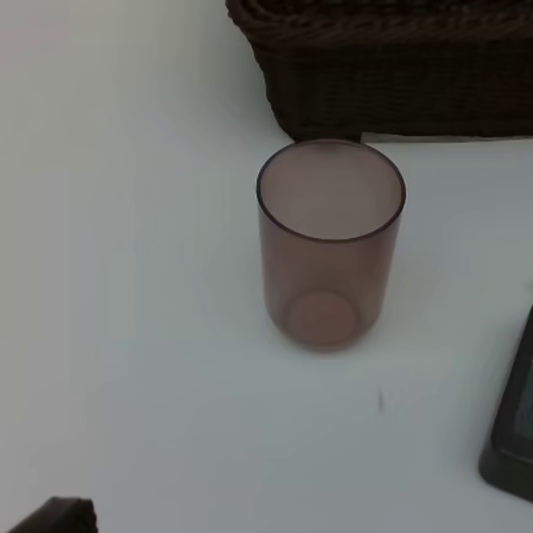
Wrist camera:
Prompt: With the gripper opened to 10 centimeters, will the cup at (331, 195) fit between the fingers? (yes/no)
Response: Yes

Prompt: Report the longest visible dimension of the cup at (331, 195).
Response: 10.9 centimeters

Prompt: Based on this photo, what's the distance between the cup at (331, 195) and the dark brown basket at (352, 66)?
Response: 9.9 centimeters

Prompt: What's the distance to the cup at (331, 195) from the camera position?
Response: 41.2 centimeters

